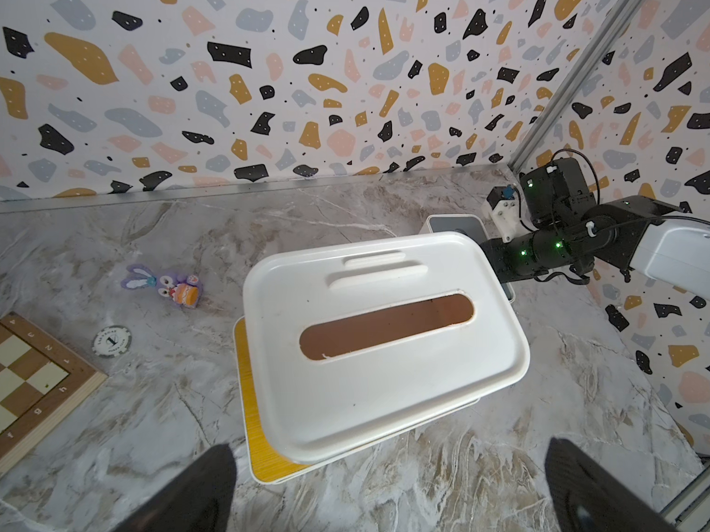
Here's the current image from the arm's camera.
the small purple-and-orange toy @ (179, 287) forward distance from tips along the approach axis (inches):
12.5
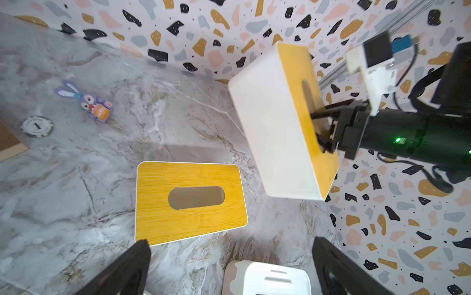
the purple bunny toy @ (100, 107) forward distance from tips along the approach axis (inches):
10.9
